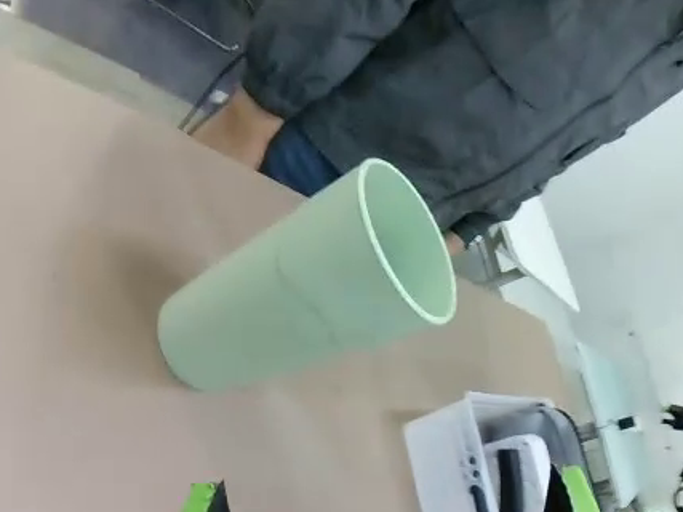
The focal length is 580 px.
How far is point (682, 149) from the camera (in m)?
2.762
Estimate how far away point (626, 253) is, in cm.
344.0
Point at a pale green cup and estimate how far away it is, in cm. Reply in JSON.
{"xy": [352, 272], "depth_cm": 25.3}
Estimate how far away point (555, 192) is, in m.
3.238
